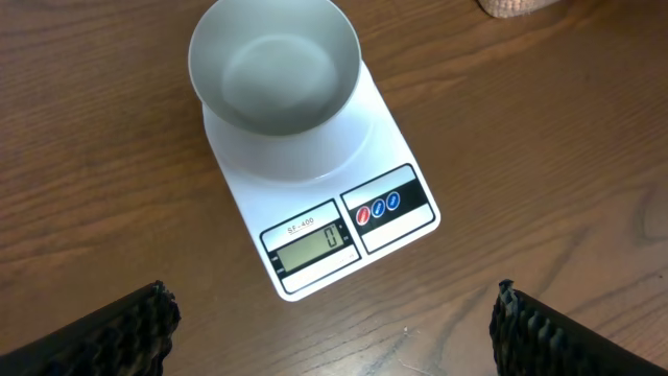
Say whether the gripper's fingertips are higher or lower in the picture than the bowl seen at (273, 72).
lower
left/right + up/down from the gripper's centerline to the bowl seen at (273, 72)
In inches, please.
left: 2.0, up: 1.4
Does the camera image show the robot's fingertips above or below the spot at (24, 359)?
above
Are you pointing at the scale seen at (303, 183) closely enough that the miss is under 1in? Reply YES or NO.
NO
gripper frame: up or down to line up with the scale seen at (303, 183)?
down
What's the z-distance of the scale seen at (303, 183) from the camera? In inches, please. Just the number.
10.6
